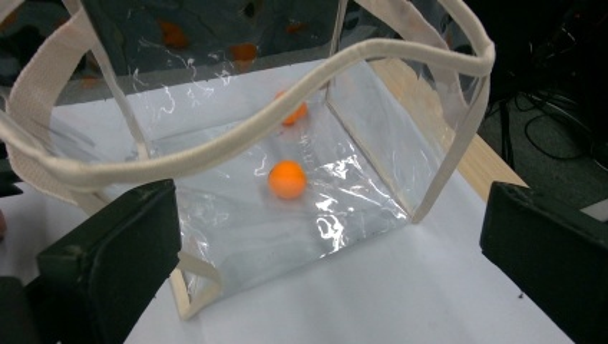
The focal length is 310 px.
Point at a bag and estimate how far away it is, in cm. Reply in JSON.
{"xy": [204, 69], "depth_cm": 35.2}
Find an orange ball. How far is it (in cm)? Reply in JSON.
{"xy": [286, 175], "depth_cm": 32.1}
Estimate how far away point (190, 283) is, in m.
0.27
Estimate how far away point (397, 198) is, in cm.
34.4
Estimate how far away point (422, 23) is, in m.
0.24
